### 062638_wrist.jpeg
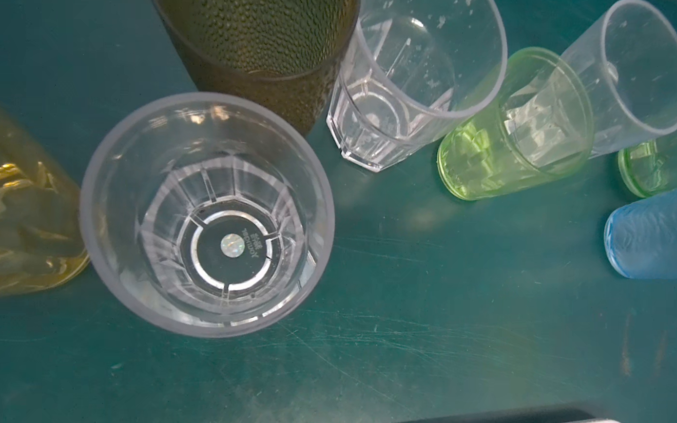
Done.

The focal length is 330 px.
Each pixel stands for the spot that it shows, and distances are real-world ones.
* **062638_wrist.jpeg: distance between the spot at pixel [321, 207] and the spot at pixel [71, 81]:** 16.9cm
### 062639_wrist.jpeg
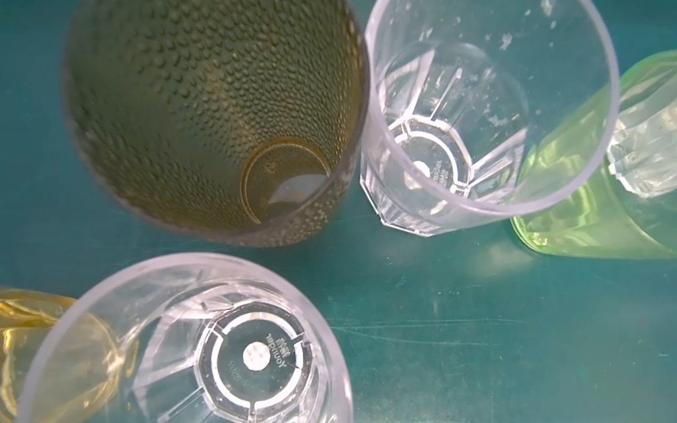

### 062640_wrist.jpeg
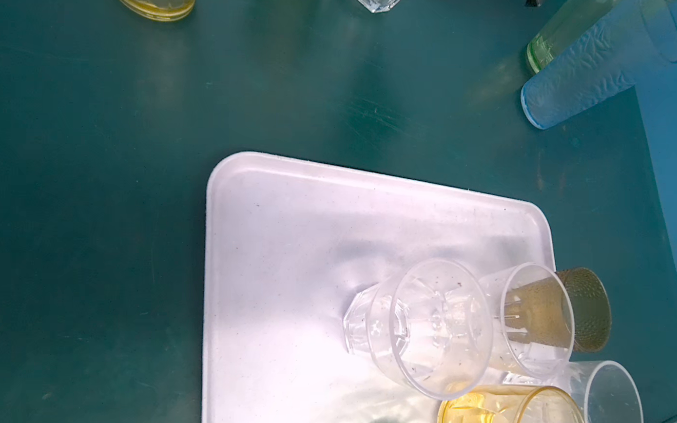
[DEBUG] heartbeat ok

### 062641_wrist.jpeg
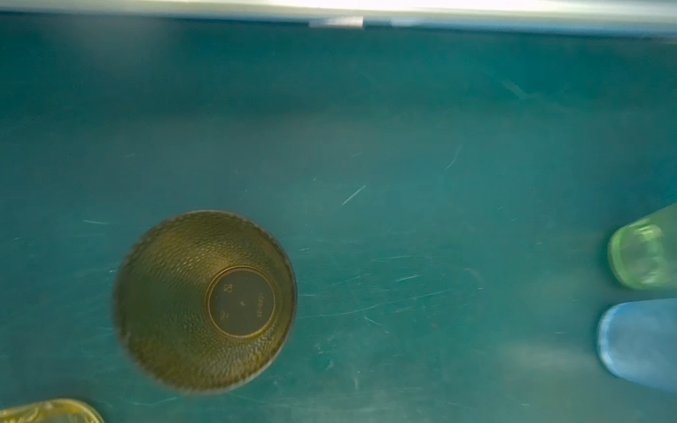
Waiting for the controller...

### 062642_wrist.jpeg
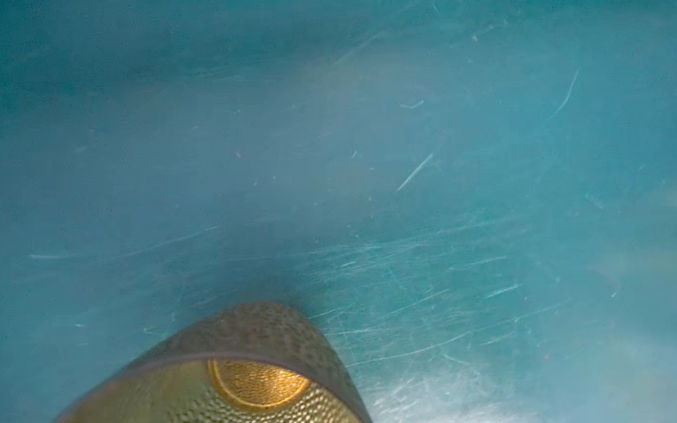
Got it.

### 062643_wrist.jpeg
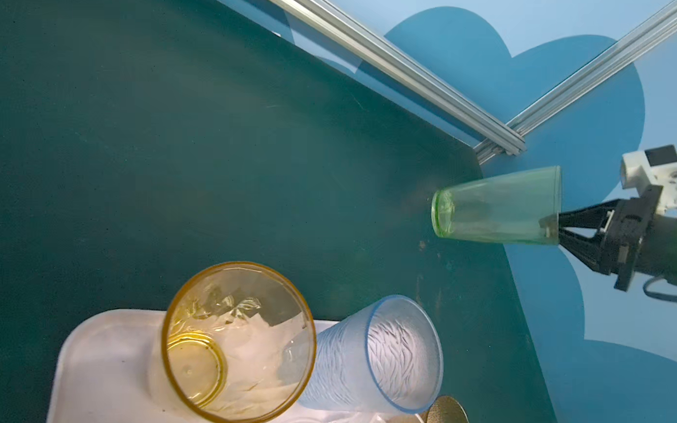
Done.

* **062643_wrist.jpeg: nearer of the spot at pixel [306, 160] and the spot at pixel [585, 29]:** the spot at pixel [306, 160]
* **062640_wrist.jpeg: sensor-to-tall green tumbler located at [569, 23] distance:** 41.9cm
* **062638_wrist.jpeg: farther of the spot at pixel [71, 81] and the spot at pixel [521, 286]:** the spot at pixel [521, 286]
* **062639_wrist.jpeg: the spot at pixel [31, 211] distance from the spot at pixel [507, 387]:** 26.8cm
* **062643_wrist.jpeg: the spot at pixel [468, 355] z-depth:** 48.4cm
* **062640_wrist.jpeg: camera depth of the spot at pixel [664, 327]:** 46.0cm
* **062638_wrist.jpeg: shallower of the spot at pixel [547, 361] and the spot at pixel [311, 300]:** the spot at pixel [311, 300]
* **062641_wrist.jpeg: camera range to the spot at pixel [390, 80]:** 29.6cm
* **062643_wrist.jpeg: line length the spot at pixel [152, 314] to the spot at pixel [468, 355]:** 43.9cm
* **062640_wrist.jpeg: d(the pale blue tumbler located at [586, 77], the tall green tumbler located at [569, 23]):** 9.3cm
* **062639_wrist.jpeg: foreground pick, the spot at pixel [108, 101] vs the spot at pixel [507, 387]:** the spot at pixel [108, 101]
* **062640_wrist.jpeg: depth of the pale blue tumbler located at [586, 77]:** 36.8cm
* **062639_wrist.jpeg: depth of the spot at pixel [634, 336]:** 17.7cm
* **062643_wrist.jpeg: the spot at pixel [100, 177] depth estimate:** 30.2cm
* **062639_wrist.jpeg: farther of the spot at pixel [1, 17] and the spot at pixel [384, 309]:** the spot at pixel [1, 17]
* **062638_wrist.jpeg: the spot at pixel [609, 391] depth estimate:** 25.4cm
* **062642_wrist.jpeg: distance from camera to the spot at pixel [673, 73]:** 18.4cm
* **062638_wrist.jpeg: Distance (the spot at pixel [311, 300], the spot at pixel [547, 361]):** 20.3cm
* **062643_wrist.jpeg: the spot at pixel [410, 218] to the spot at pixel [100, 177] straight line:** 40.3cm
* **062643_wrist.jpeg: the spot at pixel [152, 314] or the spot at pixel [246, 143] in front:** the spot at pixel [152, 314]
